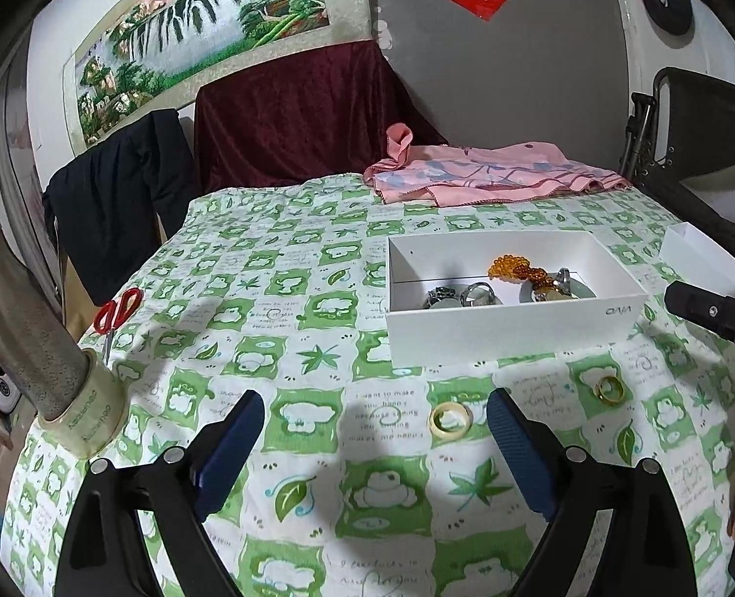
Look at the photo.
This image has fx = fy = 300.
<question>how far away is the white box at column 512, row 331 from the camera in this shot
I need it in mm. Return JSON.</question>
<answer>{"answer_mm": 163}</answer>
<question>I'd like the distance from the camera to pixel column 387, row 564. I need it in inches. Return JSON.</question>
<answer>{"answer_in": 3.6}</answer>
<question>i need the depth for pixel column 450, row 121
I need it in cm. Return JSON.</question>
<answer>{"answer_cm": 67.5}</answer>
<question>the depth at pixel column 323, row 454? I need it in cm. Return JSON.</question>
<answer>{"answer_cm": 14.3}</answer>
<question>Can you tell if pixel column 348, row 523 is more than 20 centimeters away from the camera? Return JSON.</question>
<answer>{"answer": false}</answer>
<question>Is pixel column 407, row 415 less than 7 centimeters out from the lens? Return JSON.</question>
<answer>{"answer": false}</answer>
